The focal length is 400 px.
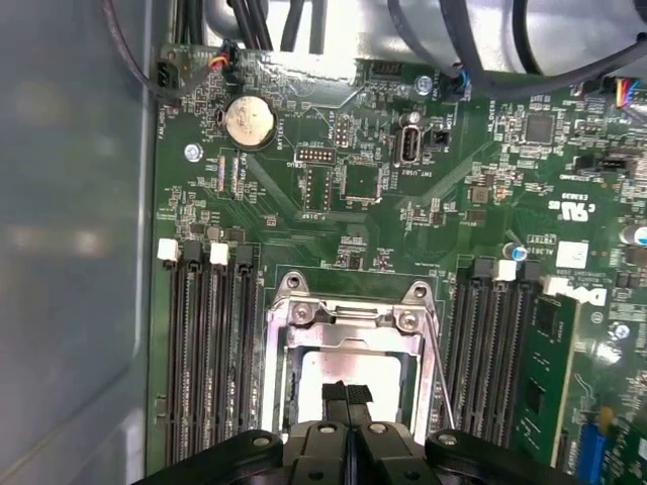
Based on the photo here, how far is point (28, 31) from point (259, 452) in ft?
0.40

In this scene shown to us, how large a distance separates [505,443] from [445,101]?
0.16m

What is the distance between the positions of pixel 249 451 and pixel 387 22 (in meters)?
0.18

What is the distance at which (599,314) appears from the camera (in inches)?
7.16

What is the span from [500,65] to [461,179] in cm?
5.8

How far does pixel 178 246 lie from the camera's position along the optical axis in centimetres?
16.2

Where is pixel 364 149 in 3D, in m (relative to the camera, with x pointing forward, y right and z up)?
(0.173, 0.018, 0.043)

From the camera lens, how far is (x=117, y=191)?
5.86 inches

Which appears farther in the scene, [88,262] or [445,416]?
[445,416]

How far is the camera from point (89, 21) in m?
0.12

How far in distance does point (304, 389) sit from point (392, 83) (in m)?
0.14

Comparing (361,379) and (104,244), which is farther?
(361,379)

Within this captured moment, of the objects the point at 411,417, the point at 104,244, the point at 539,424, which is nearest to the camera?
the point at 104,244

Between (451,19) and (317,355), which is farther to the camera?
(317,355)

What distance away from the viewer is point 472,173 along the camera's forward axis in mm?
174

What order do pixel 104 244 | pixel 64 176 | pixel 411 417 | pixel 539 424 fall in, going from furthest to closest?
pixel 411 417, pixel 539 424, pixel 104 244, pixel 64 176

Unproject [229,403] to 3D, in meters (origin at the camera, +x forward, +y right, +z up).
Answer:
(0.183, -0.043, -0.072)

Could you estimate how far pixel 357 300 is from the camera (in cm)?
17.6

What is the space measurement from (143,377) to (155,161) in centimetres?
9.7

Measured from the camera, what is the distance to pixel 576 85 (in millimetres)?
170

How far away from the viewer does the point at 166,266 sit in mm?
164

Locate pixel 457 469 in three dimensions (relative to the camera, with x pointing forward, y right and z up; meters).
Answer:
(0.102, 0.035, -0.057)

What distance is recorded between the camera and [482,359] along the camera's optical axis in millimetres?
180
